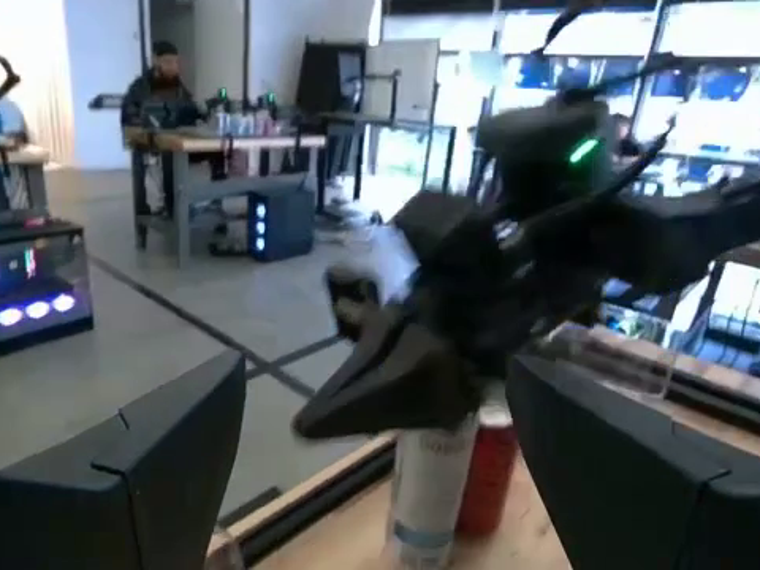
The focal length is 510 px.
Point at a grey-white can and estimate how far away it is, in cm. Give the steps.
Position in the image: (431, 450)
Edge pixels: (393, 482), (461, 496)
Size in the image = √((461 - 393)² + (496 - 482)²) = 69 px
Actual size ≈ 5.3 cm
Distance = focal length × actual size / size in the image = 510 × 5.3 / 69 = 39.2 cm
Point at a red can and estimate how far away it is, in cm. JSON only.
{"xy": [494, 453], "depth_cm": 42.4}
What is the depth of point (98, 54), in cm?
478.3
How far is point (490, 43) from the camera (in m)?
4.70
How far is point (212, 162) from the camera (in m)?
3.50
